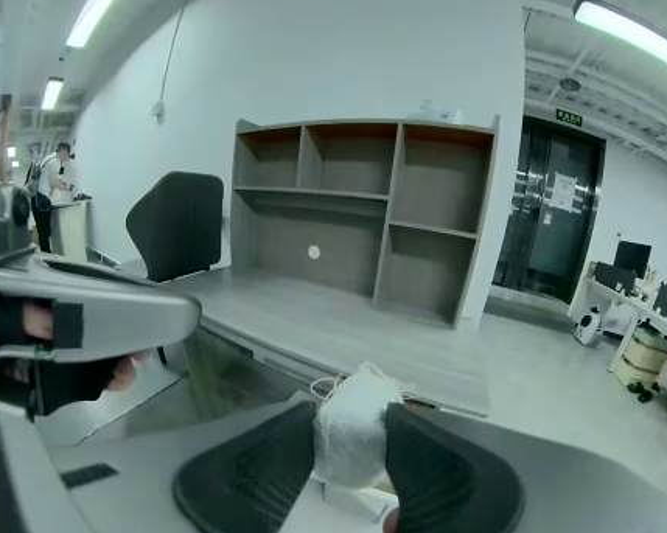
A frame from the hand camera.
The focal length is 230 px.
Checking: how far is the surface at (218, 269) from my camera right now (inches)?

38.5 in

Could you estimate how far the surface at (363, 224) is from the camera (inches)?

32.2 in

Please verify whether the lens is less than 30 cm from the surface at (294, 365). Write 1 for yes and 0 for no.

0

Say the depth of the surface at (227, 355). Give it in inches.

38.1 in

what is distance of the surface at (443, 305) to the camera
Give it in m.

0.732 m

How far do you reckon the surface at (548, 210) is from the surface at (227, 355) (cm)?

385.1 cm

